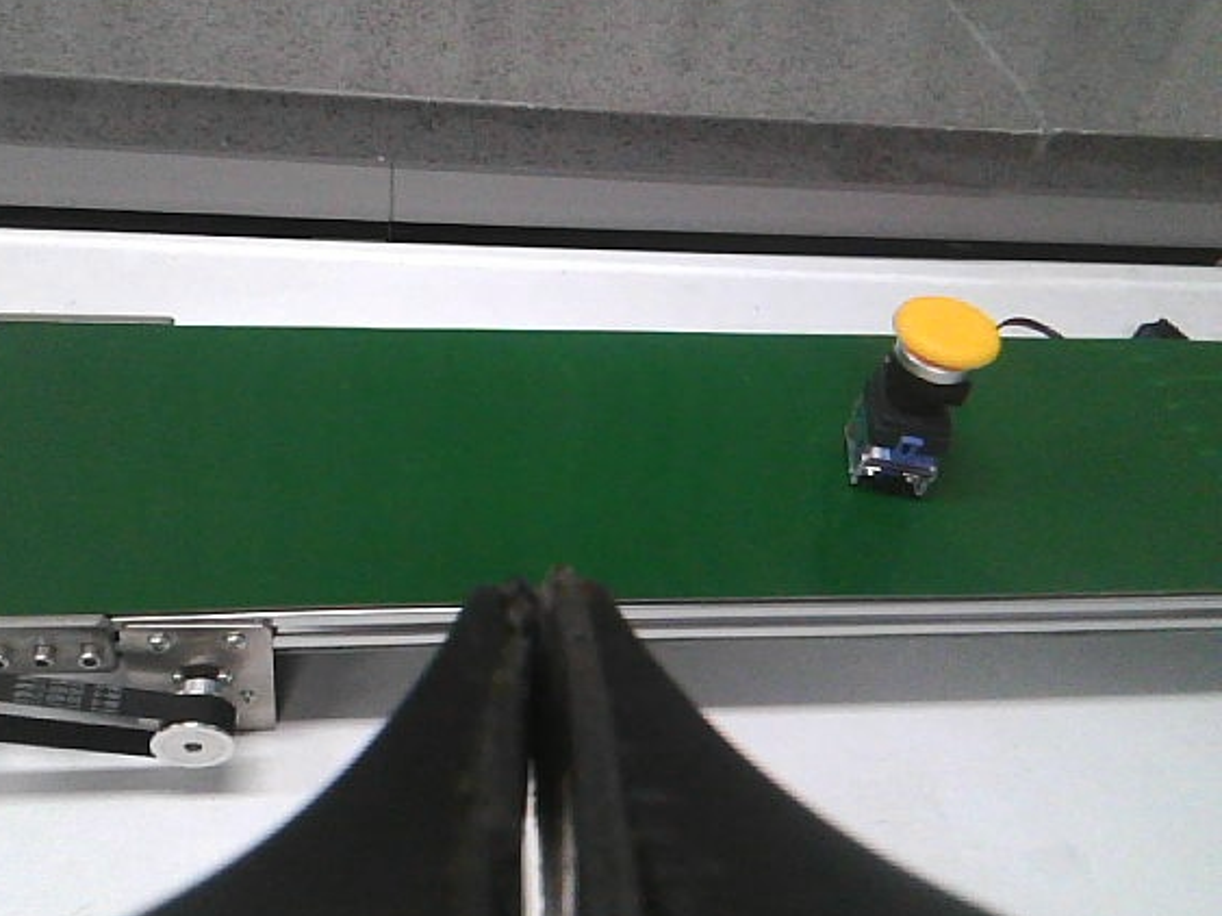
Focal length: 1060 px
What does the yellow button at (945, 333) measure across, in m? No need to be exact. 0.04 m
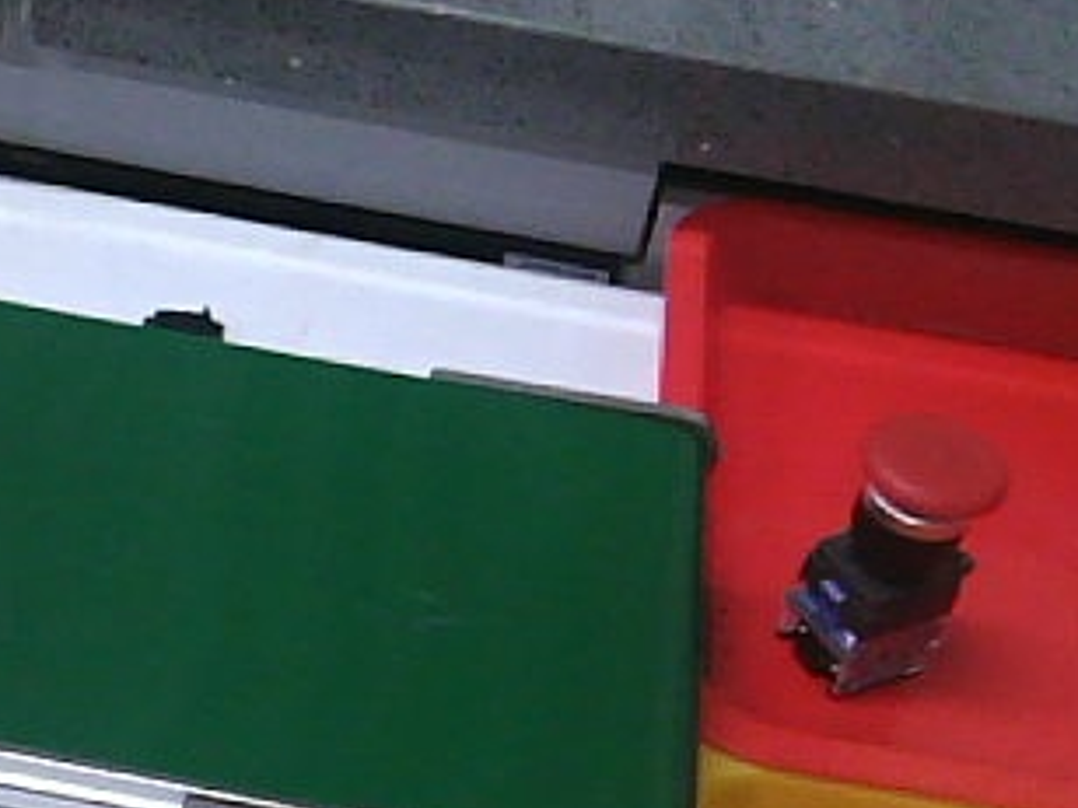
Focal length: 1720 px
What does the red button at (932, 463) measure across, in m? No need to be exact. 0.04 m
